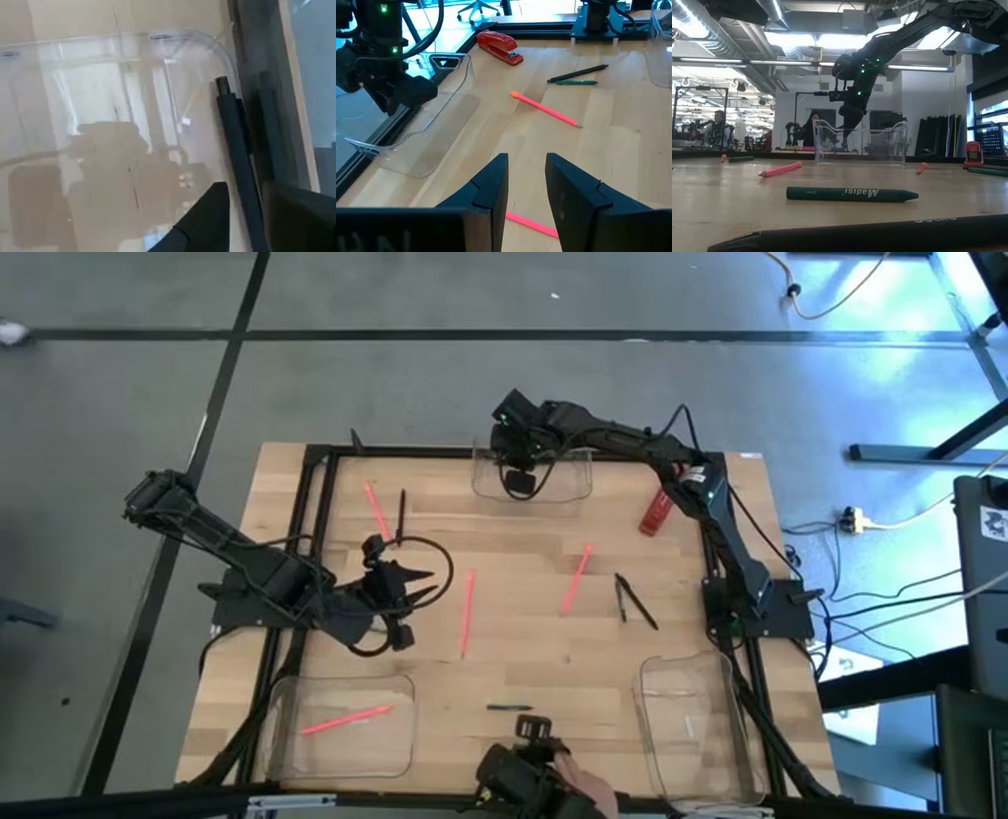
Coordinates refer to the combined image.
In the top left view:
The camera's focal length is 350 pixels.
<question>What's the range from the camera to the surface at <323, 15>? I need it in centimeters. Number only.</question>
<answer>20.4</answer>
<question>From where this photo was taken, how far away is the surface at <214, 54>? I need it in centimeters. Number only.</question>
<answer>19.1</answer>
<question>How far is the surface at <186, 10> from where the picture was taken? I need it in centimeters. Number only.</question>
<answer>19.0</answer>
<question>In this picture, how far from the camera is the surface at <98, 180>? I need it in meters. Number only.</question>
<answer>0.177</answer>
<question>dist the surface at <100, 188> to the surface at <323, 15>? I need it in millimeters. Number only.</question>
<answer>165</answer>
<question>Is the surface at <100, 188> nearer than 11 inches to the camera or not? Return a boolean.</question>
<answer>true</answer>
